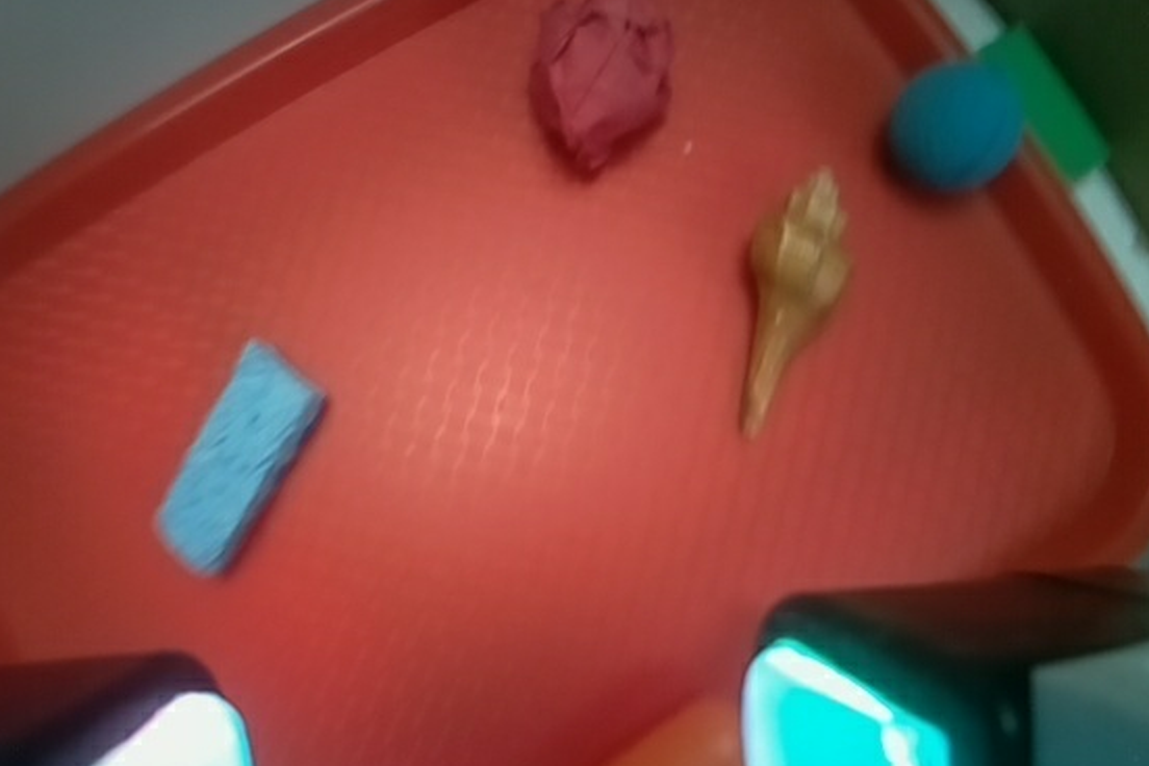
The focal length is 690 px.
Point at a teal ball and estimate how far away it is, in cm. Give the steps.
Location: (954, 128)
Endpoints: (889, 126), (1023, 126)
Apparent size = 1023 - 889 = 134 px
True size ≈ 3.9 cm
Distance from the camera = focal length · true size / apparent size = 690 · 3.9 / 134 = 20.1 cm
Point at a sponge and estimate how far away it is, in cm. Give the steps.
Location: (265, 413)
Endpoints: (178, 557), (290, 369)
Apparent size = √((290 - 178)² + (557 - 369)²) = 219 px
True size ≈ 6.5 cm
Distance from the camera = focal length · true size / apparent size = 690 · 6.5 / 219 = 20.5 cm
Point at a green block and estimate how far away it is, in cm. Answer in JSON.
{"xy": [1062, 123], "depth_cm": 22.3}
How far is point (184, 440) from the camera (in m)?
0.21
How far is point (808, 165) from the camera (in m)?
0.22
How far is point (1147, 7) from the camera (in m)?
0.18
